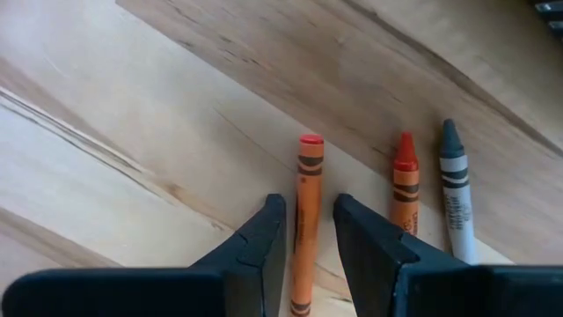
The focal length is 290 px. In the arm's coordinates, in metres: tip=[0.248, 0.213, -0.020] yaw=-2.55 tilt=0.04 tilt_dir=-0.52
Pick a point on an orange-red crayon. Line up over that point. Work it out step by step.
Orange-red crayon: at (311, 148)
Where the gripper would land: (314, 206)
Offset right in the image ≈ -0.002 m
Offset up in the image ≈ 0.027 m
Image right, in the arm's axes = (cos(yaw), sin(yaw)) = (cos(-2.55), sin(-2.55)) = (-0.830, -0.558)
Image up, in the arm's axes = (-sin(yaw), cos(yaw)) = (0.558, -0.830)
Move = offset right × image right + offset up × image up = -0.002 × (-0.830, -0.558) + 0.027 × (0.558, -0.830) = (0.017, -0.021) m
Target = tip + move = (0.248, 0.213) + (0.017, -0.021) = (0.265, 0.192) m
Distance to move = √(0.017² + (-0.021)²) = 0.027 m
Lined up to begin with (within 0.02 m)? 0.027 ≥ 0.02, so no
